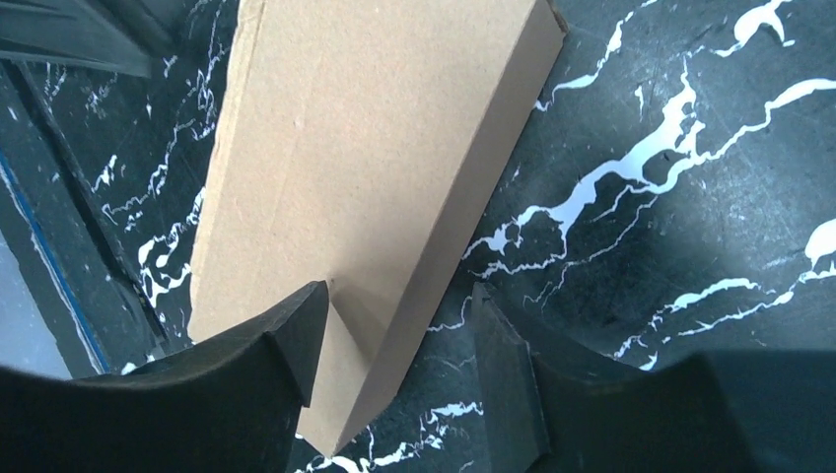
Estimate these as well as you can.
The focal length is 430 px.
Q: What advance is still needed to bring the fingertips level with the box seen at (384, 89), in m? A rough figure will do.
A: 0.04
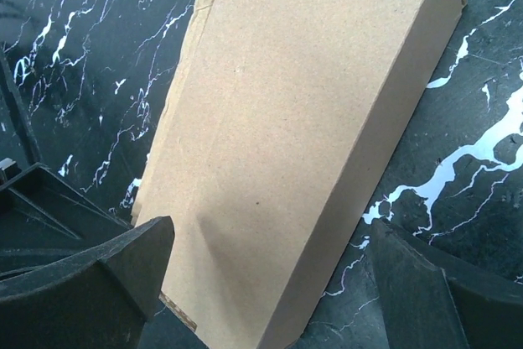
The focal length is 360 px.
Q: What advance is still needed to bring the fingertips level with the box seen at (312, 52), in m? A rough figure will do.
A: 0.04
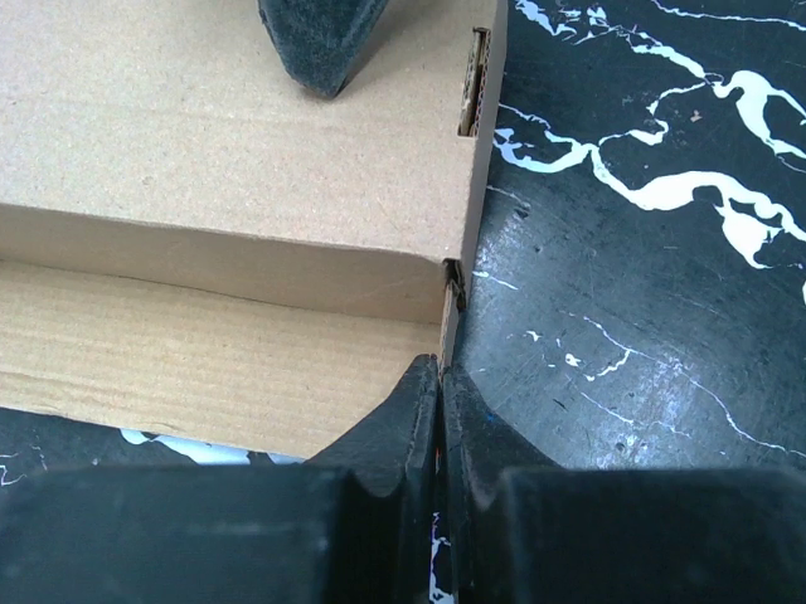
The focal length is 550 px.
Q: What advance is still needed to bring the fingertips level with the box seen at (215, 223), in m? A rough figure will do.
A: 0.01
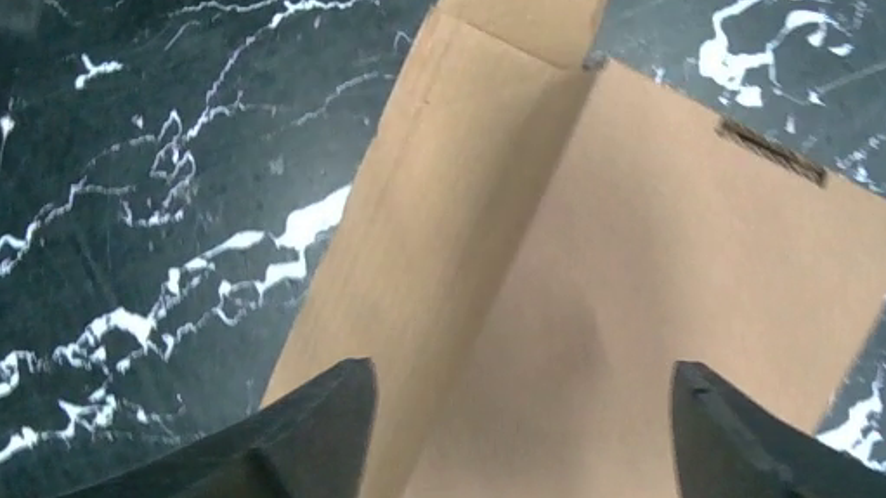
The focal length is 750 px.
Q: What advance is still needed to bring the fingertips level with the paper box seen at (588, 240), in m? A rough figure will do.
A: 0.04
